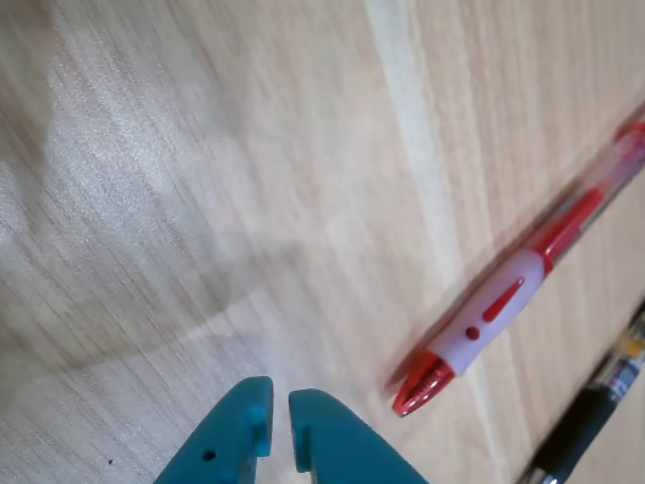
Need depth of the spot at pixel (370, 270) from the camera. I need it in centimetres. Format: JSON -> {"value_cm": 16.8}
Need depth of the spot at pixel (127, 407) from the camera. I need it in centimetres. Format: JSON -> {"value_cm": 13.1}
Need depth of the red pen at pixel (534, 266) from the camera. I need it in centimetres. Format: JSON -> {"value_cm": 19.6}
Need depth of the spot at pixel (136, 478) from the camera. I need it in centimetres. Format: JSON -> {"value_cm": 13.8}
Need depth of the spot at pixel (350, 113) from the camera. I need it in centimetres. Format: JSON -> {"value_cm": 14.9}
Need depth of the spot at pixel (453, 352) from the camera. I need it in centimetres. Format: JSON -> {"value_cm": 18.2}
